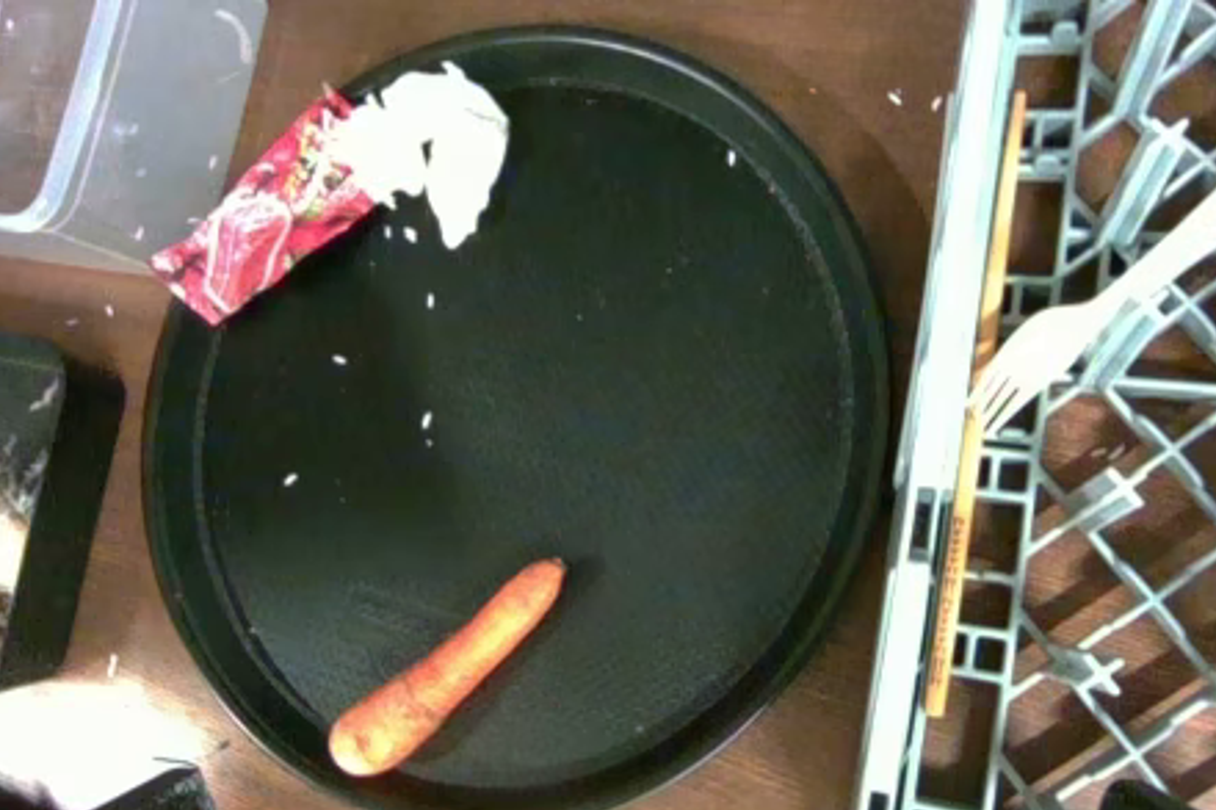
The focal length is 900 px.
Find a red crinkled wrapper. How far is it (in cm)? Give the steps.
Location: (297, 203)
Opposite edges: (241, 177), (312, 250)
Size in pixels = sqrt((312 - 241)**2 + (250 - 177)**2) = 102 px
Real size ~ 5.1 cm
Distance from the camera = focal length * real size / size in pixels = 900 * 5.1 / 102 = 45.0 cm
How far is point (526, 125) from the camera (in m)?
0.429
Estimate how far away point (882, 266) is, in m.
0.376
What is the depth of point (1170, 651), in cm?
32.2
